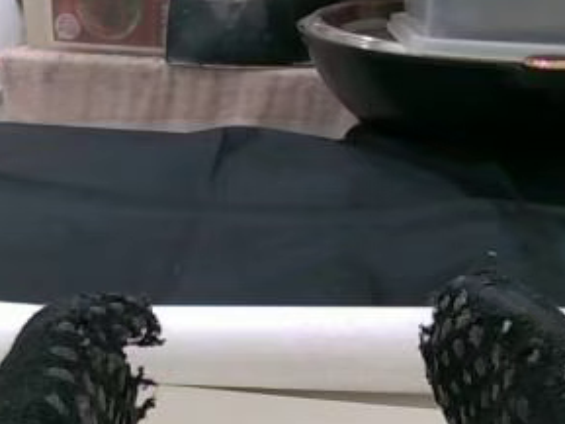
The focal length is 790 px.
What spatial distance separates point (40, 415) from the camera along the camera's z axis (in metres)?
0.068

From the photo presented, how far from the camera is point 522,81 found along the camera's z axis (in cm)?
62.5

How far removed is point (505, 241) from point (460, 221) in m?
0.038

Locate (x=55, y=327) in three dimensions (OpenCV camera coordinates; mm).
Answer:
(-24, 12, 82)

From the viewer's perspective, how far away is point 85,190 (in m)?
0.568

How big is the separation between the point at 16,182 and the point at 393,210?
0.276m

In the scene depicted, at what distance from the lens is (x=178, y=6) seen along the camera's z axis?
38.75 inches

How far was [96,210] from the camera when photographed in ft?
1.746

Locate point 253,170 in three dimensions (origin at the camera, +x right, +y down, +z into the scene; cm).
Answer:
(-2.4, -3.1, 62.1)

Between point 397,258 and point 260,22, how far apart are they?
0.591m

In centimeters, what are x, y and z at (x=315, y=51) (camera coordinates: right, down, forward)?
(3.0, -14.9, 76.0)

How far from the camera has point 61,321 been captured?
3.28 inches

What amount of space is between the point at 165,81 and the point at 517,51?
0.513 metres

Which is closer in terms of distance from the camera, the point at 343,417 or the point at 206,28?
the point at 343,417

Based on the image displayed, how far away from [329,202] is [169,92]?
1.672 ft

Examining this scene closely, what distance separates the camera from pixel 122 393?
0.287ft

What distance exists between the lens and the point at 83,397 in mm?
75

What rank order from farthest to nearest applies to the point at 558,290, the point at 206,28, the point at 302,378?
the point at 206,28 → the point at 558,290 → the point at 302,378

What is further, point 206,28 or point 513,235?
point 206,28

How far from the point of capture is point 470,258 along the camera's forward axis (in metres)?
0.482

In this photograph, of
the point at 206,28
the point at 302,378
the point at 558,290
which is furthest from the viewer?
the point at 206,28

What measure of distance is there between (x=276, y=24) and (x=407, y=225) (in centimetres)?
54.7
